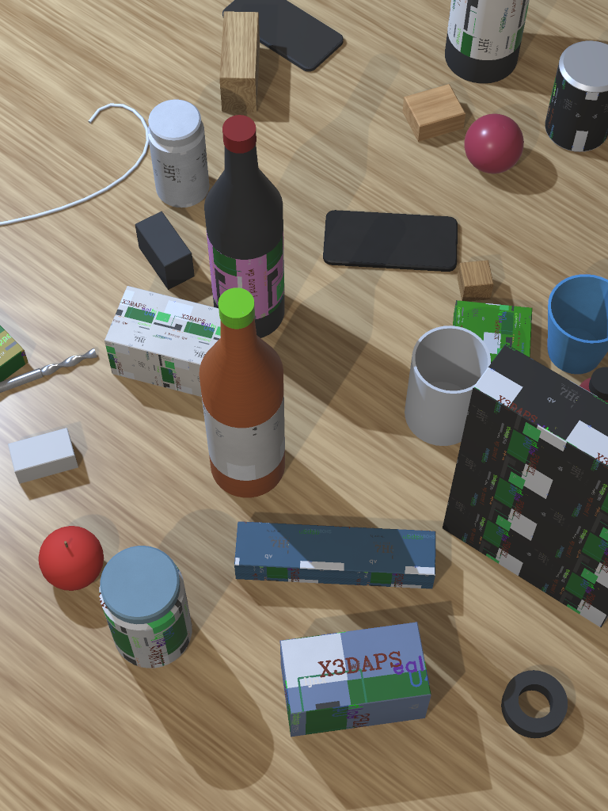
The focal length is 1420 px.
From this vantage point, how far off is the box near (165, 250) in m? I'd estimate 1.51 metres.
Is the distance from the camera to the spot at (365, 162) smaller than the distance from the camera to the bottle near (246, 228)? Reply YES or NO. NO
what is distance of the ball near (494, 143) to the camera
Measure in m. Somewhere near 1.56 metres.
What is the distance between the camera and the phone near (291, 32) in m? Looks like 1.71 metres.
